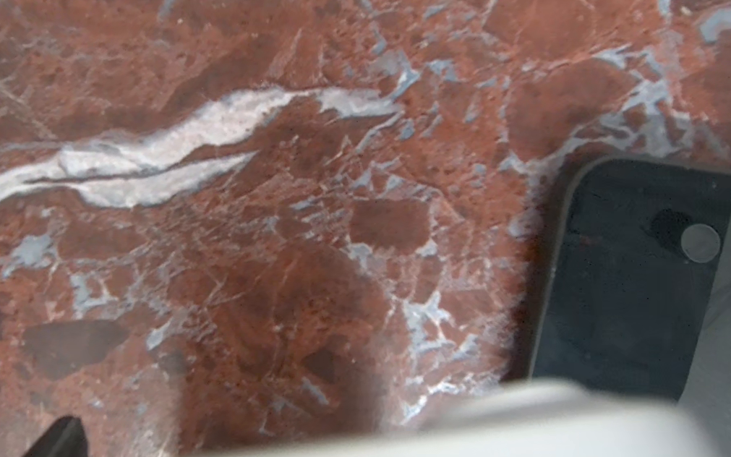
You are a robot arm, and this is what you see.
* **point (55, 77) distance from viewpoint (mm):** 107
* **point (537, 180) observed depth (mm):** 134
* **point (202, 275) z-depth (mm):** 124
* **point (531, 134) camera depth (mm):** 131
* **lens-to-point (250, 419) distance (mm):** 135
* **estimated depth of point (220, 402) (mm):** 133
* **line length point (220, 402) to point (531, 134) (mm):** 104
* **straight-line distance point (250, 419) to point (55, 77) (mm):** 98
